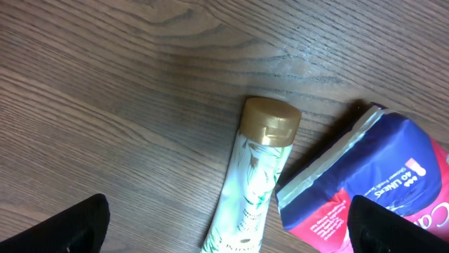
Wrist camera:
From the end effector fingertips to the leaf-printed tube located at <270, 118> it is 9 centimetres.
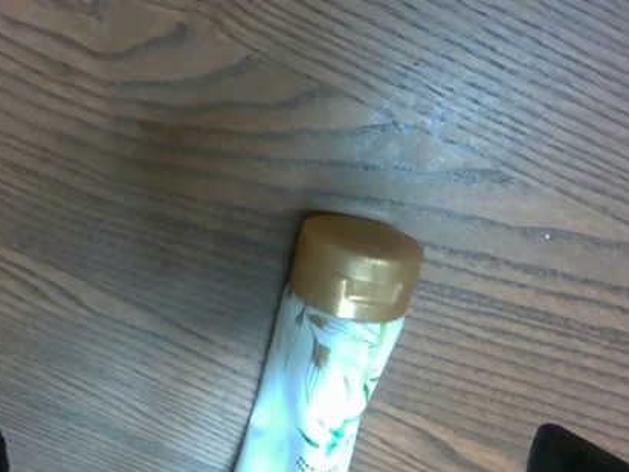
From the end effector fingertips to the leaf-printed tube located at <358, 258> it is 9 centimetres.
